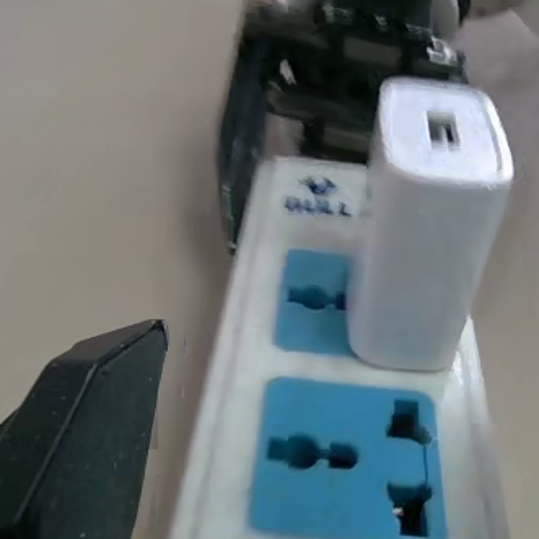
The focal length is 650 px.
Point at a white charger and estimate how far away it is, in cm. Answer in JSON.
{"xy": [438, 162], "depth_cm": 11.0}
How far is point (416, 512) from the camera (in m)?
0.113
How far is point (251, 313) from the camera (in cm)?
14.1
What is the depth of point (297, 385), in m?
0.126
